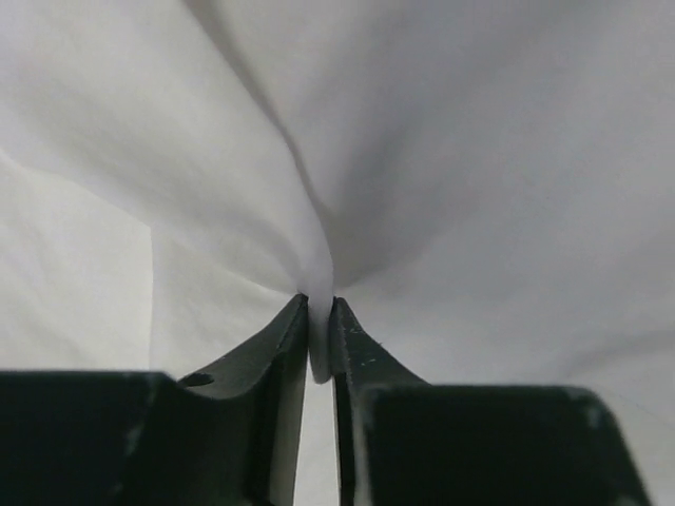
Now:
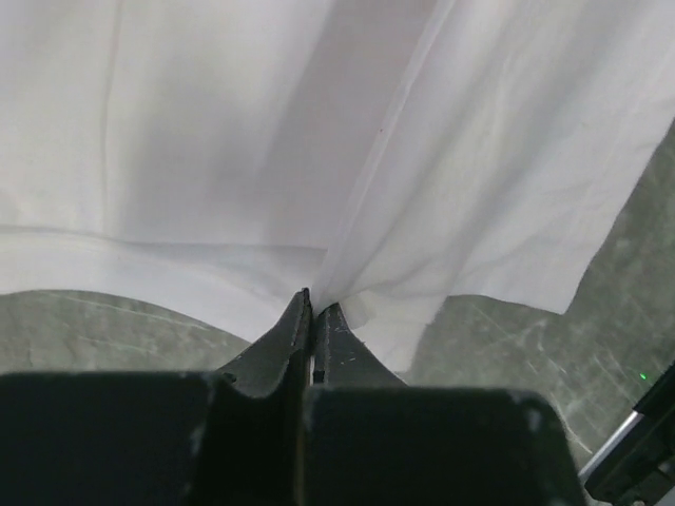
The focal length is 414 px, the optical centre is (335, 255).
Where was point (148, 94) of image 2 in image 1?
out of view
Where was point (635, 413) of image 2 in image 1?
out of view
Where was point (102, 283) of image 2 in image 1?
out of view
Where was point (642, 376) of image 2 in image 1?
out of view
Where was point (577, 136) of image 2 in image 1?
hidden
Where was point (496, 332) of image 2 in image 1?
out of view
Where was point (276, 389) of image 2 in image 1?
on the gripper
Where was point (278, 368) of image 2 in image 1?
on the gripper
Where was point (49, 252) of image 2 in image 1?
out of view
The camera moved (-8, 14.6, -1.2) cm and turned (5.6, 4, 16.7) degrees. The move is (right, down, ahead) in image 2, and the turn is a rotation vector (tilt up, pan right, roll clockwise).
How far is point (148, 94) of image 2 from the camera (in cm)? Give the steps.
Match in image 1: out of view, so can't triangulate
Depth ≈ 17.1 cm
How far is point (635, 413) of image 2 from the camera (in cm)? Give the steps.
Match in image 1: out of view, so can't triangulate
Depth ≈ 30.2 cm
